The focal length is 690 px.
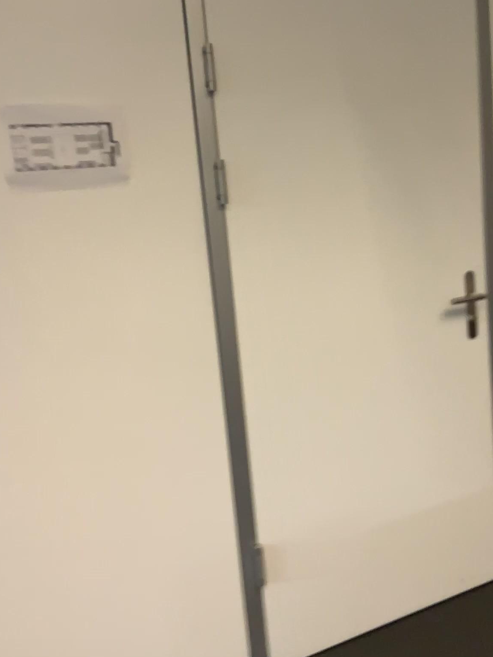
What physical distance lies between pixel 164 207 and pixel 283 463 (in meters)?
0.85

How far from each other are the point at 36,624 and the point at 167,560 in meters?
0.37

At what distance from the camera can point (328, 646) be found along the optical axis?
2254 mm

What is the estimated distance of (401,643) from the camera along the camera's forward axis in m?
2.24

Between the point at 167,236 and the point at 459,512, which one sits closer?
the point at 167,236

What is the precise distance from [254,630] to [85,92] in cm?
162

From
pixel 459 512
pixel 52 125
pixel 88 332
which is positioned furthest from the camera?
pixel 459 512

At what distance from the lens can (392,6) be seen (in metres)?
2.05

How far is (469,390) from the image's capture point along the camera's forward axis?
2.39 metres

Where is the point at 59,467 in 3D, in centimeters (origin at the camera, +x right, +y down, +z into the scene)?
(-48, 36, 182)

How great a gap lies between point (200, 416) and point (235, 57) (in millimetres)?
998

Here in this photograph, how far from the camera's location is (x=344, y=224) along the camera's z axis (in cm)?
209

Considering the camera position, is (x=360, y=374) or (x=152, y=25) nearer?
(x=152, y=25)

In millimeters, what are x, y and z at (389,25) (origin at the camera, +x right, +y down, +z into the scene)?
(433, -920, 2051)

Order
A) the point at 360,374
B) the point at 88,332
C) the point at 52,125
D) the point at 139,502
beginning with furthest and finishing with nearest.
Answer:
the point at 360,374 > the point at 139,502 > the point at 88,332 > the point at 52,125

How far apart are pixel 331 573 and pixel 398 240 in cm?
108

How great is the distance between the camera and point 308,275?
2057mm

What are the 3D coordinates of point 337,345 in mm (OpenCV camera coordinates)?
(283, 53, 2133)

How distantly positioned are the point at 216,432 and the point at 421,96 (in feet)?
4.00

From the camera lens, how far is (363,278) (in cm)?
214

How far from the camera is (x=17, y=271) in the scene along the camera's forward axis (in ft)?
5.61

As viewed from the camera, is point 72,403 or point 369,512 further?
point 369,512

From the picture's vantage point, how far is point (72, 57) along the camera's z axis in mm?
1687
